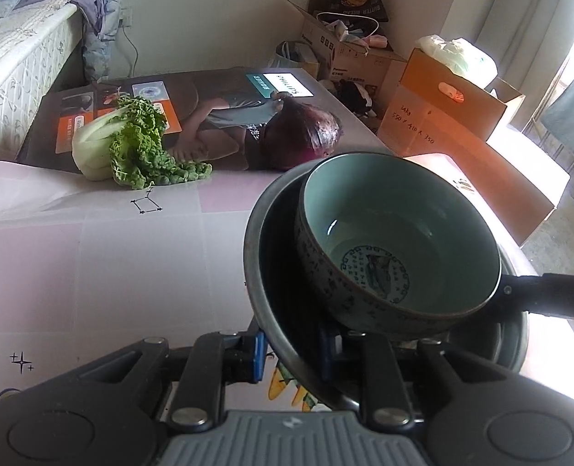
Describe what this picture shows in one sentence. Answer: A black gripper is in front of two nested dark bowls on a pale surface, with a leafy green vegetable and a dark purple onion-like item lying on a dark printed surface behind them and cardboard boxes in the background.
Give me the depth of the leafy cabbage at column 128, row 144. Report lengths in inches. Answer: It's roughly 12.8 inches from the lens.
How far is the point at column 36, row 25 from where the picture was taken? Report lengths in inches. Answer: About 21.1 inches from the camera.
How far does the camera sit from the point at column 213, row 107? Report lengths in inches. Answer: I'd say 20.1 inches.
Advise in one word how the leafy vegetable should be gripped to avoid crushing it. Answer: Gently
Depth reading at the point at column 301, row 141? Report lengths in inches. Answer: Close to 15.3 inches.
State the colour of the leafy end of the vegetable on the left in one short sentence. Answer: It is green.
